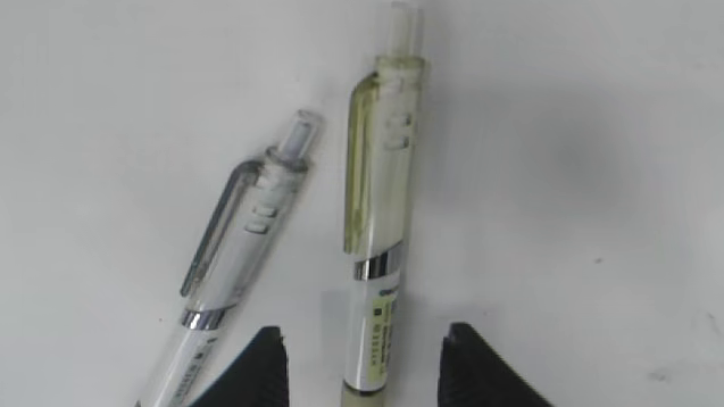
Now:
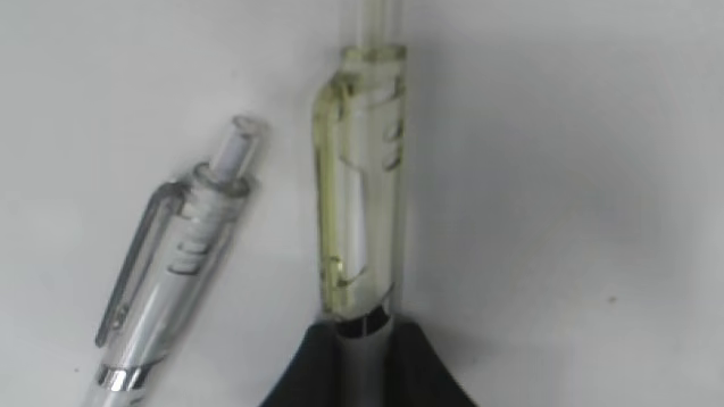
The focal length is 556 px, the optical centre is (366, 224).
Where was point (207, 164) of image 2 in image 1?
[276, 147]
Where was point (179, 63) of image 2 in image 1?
[257, 70]
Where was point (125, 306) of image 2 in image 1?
[205, 263]
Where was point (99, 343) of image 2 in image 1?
[183, 293]
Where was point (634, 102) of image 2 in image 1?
[608, 99]
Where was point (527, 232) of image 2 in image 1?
[526, 203]
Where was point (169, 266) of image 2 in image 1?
[245, 226]
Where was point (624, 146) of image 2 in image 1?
[601, 133]
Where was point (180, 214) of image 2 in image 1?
[255, 185]
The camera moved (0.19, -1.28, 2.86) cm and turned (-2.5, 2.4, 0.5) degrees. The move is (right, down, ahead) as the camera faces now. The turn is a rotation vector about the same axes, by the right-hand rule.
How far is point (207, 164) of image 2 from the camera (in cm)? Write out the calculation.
In image 1: (276, 147)
Lens distortion: small
Without the rotation = (276, 147) rotated by (2.5, -2.4, -0.5) degrees = (250, 122)
Parallax in x = 250 − 207 = 43 px
Pixels from centre = 250 − 366 = -116 px
Depth = (focal length × move right − pixels from centre × move ahead) ÷ parallax = (556 × 0.19 − (-116) × 2.86) ÷ 43 = (105.64 − (-331.76)) ÷ 43 = 437.4 ÷ 43 = 10.2 cm
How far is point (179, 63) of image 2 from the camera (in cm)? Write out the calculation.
In image 1: (257, 70)
Lens distortion: small
Without the rotation = (257, 70) rotated by (2.5, -2.4, -0.5) degrees = (229, 43)
Parallax in x = 229 − 179 = 50 px
Pixels from centre = 229 − 366 = -137 px
Depth = (focal length × move right − pixels from centre × move ahead) ÷ parallax = (556 × 0.19 − (-137) × 2.86) ÷ 50 = (105.64 − (-391.82)) ÷ 50 = 497.46 ÷ 50 = 9.9 cm
